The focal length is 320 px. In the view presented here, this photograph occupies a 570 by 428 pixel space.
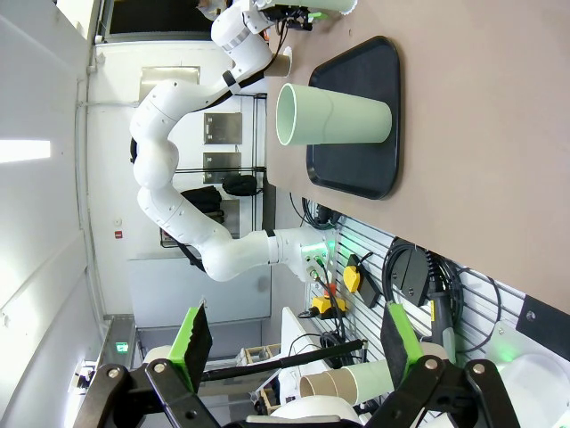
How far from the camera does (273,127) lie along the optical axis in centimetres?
104.6

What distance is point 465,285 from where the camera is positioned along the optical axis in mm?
500

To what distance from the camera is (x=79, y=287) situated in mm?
3451

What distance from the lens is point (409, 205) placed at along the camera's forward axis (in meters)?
0.434

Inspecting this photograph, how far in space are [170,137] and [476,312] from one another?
417.7cm

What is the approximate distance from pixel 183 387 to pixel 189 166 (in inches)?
169.63

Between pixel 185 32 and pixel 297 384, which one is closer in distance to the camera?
pixel 297 384

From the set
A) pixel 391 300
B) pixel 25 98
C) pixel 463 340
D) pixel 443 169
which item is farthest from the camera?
pixel 25 98

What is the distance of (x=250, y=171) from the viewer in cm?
444.3

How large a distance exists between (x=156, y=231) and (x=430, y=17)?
4.362 meters

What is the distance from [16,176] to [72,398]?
7.324 feet

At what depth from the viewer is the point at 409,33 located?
38.7cm

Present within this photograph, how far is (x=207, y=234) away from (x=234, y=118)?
3.639 metres

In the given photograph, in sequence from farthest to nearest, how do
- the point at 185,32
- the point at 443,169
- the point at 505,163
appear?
the point at 185,32
the point at 443,169
the point at 505,163

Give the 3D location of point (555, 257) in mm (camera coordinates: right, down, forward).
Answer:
(248, 32, 223)

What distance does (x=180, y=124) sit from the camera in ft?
13.114

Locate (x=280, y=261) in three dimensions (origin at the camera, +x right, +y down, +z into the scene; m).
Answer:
(-0.018, 0.122, 0.993)

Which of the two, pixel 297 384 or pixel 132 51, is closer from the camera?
pixel 297 384

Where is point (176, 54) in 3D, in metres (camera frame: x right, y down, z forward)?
(-1.486, -2.274, 3.826)

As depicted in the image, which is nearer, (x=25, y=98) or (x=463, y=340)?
(x=463, y=340)

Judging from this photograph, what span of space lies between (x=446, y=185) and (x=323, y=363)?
2.465ft

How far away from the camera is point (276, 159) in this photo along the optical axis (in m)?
1.026

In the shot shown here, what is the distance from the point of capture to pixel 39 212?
2.454 metres
